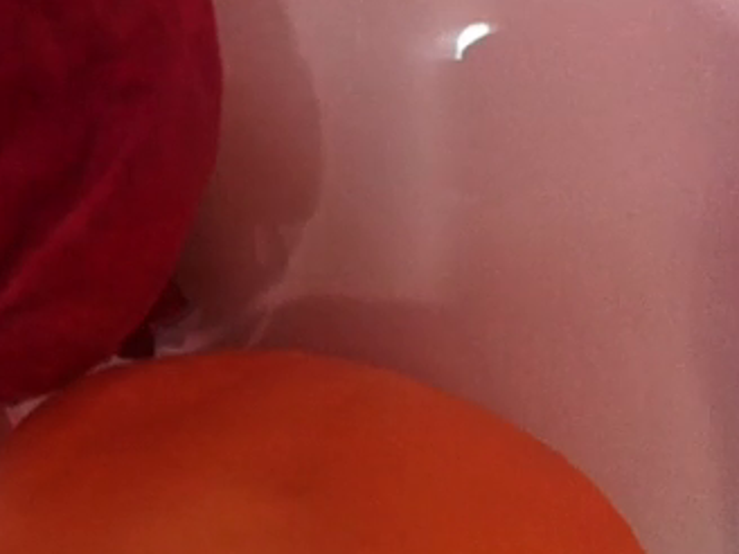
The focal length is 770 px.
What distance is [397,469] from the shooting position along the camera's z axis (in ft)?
0.22

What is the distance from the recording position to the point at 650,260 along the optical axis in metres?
0.09

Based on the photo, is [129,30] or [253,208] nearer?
[129,30]

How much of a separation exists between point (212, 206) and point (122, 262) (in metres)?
0.04

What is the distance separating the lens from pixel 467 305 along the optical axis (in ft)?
0.30

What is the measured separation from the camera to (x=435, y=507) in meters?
0.07

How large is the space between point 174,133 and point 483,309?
45 mm

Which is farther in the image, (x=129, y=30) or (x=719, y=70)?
(x=719, y=70)

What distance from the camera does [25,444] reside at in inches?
2.89

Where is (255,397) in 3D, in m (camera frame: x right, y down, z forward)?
(-0.011, 0.012, 0.073)

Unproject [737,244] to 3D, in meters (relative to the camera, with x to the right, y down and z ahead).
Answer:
(0.042, -0.003, 0.082)

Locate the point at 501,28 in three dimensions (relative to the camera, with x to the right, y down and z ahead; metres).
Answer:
(0.015, -0.028, 0.083)

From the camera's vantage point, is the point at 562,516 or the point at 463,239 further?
the point at 463,239

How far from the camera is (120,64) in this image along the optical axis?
53 millimetres

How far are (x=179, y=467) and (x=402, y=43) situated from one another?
0.173 feet

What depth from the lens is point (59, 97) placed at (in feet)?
0.16

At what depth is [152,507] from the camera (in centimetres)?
6.3

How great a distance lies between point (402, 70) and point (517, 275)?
0.090ft

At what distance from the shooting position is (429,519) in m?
0.06
